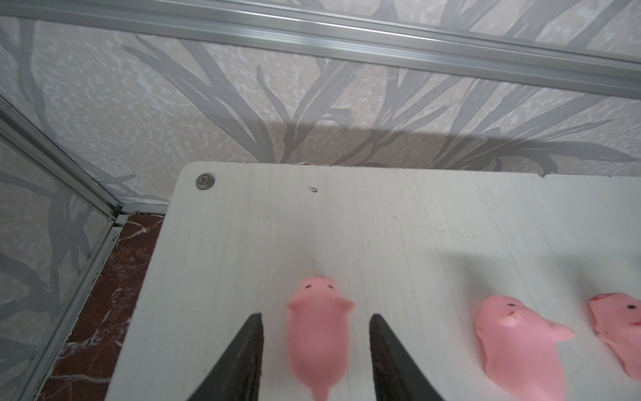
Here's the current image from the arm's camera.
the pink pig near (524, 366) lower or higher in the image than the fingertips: lower
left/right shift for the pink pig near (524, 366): right by 9.7 centimetres
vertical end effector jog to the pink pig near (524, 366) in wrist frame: down by 2.6 centimetres
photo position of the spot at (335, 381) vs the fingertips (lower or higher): lower
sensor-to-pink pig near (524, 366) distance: 10.6 centimetres
